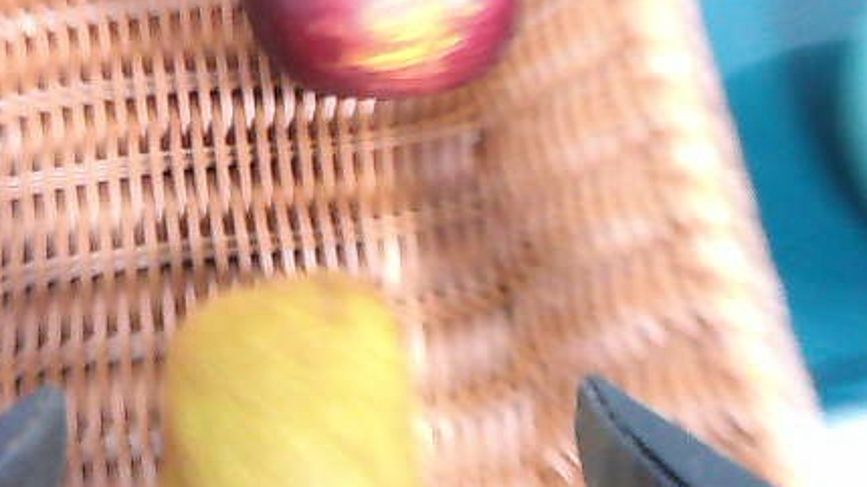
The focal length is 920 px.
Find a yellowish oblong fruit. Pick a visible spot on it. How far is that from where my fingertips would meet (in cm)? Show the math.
Where the fingertips would meet: at (332, 407), depth ≈ 12.3 cm
Yellowish oblong fruit: at (287, 457), depth ≈ 16.6 cm
Ahead = object depth − fingertip depth = 16.6 − 12.3 = 4.3 cm
Right of the fingertips ≈ -0.8 cm
Down from the fingertips ≈ 1.9 cm
Distance = √(ahead² + right² + down²) = √(4.3² + (-0.8)² + 1.9²) = 4.8 cm
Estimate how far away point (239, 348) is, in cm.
17.3
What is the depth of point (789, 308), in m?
0.244
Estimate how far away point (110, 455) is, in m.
0.209
